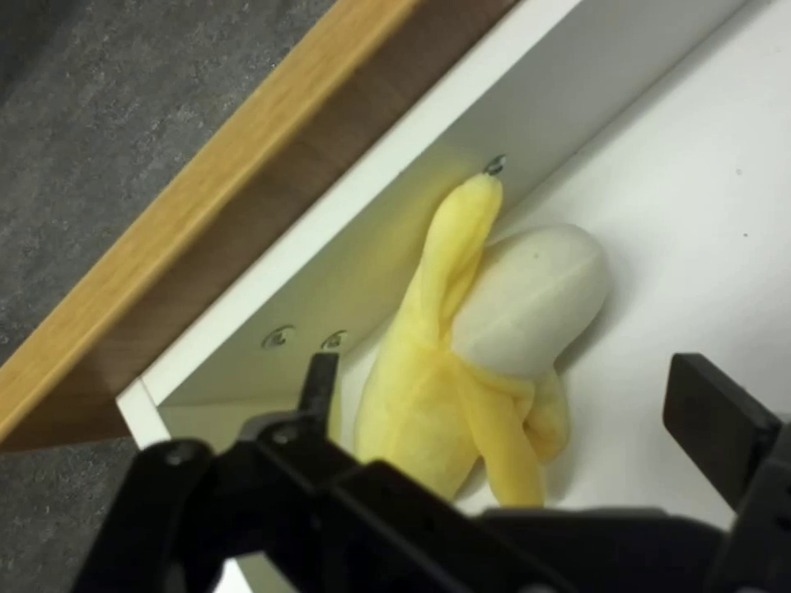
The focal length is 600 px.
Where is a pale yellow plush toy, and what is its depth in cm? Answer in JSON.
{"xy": [423, 396], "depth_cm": 20.4}
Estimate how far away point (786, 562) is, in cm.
7.5
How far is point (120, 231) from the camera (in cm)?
133.0
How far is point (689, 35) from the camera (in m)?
0.217
